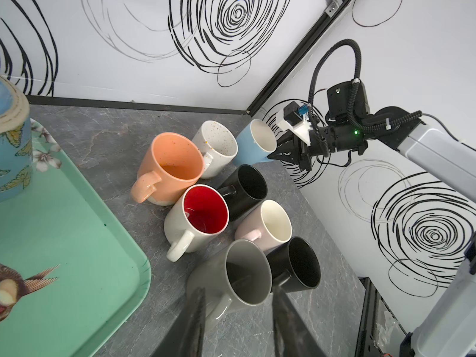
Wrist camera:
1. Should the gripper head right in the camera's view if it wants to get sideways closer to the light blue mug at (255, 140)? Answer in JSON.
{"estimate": "yes"}
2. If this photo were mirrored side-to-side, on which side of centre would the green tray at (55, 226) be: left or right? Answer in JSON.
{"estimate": "right"}
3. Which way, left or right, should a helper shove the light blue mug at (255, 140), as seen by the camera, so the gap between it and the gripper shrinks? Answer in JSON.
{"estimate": "left"}
